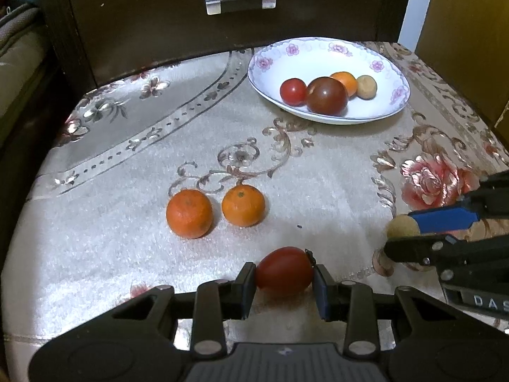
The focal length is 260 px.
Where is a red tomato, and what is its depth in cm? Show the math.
Position in the image: (284, 271)
Opposite edges: (276, 249), (291, 296)
Size in the image = √((291 − 276)² + (296 − 249)²) = 49 px
Physical size ≈ 2.8 cm
Distance from the camera = focal length × physical size ÷ size in the image = 260 × 2.8 ÷ 49 = 14.9 cm
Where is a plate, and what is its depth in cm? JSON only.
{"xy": [395, 69], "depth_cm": 26.6}
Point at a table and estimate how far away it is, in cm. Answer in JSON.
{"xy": [317, 189], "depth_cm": 21.4}
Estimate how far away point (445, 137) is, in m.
0.25
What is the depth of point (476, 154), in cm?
24.1
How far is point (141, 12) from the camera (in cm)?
22.7
